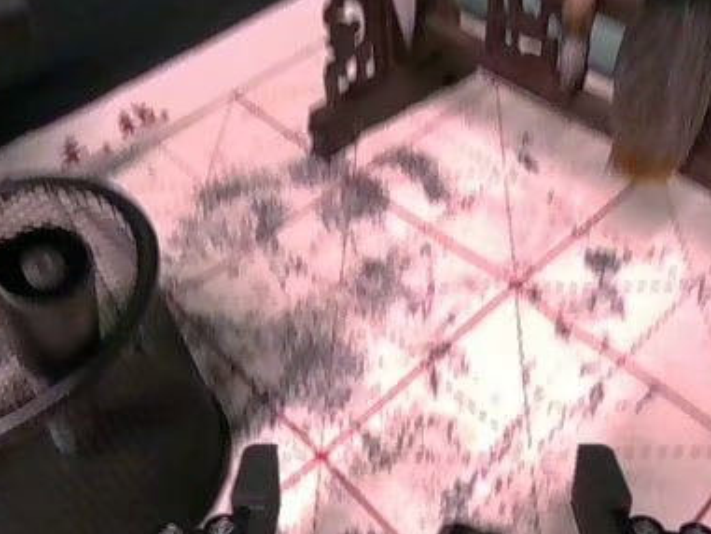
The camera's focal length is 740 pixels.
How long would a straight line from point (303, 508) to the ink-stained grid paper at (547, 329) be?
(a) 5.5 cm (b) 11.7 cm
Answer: b
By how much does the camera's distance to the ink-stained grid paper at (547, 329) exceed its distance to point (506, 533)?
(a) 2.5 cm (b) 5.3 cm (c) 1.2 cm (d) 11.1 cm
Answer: b
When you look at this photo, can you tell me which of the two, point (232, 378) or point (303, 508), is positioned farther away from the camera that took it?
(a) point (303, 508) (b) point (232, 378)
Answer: b
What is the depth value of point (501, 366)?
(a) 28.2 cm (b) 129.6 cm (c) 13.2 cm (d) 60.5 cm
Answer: a
